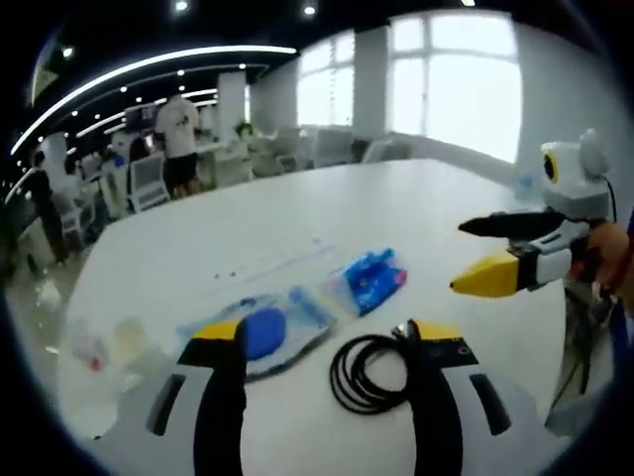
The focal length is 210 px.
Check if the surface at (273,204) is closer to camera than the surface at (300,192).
yes

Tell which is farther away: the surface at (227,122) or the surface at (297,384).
surface at (227,122)

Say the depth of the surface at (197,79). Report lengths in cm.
360.3

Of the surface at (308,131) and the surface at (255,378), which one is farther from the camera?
surface at (308,131)

